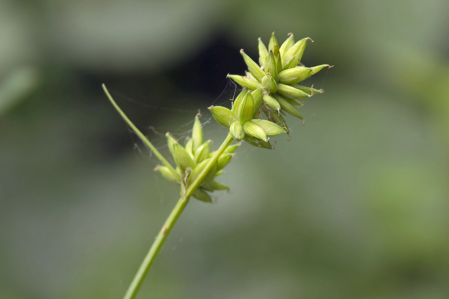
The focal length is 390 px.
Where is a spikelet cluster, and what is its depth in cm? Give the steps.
Position in the image: (268, 92)
Edges: (236, 140), (305, 37)
Apparent span = sqrt((305 - 236)**2 + (140 - 37)**2) = 124 px
True span ~ 1.0 cm
Depth = focal length * true span / apparent span = 390 * 1.0 / 124 = 3.1 cm
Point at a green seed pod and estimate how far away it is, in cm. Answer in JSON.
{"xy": [197, 134], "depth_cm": 4.0}
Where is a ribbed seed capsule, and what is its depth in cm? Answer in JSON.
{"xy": [275, 51], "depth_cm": 3.3}
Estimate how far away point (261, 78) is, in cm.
3.3
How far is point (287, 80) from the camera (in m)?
0.033
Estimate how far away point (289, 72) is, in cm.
3.2
